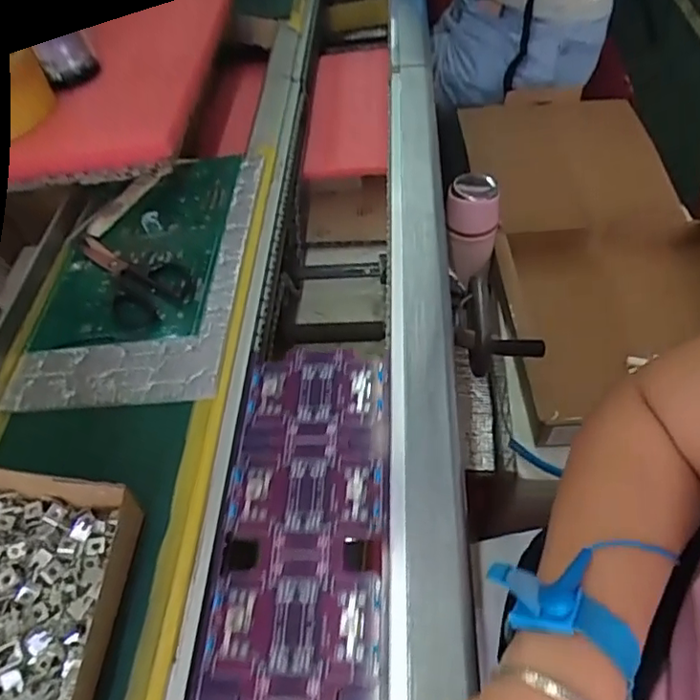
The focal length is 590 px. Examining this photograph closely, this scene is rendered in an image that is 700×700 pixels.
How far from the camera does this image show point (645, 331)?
31.22 inches

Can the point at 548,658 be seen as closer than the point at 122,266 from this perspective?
Yes

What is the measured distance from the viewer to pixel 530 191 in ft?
3.860

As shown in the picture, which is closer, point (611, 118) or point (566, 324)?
point (566, 324)

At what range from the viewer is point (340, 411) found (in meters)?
0.432

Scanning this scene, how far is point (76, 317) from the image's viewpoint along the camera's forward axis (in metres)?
0.510

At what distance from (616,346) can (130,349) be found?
642 millimetres

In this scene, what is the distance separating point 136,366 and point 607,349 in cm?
63.4

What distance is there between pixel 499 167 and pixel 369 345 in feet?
2.306

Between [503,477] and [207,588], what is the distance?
448 millimetres

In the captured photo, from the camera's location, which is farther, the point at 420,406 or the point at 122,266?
the point at 122,266

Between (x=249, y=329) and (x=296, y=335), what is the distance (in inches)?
3.69

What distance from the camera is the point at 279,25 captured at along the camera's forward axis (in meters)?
0.826

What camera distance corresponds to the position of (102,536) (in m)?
0.363

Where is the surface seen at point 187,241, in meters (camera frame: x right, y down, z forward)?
(-0.149, -0.100, 0.541)

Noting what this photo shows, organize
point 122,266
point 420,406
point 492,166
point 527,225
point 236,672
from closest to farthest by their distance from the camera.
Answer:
1. point 236,672
2. point 420,406
3. point 122,266
4. point 492,166
5. point 527,225

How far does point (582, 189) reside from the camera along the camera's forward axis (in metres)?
1.174

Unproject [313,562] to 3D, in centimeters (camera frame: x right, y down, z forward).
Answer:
(-2.3, 13.4, 36.9)

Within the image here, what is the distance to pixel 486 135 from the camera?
103.3 cm

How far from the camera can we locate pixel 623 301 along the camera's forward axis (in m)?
0.788

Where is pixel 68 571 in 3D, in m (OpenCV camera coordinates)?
(-0.171, 0.135, 0.357)

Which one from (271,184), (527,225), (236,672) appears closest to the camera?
(236,672)

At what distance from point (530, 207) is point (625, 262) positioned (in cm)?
49.5
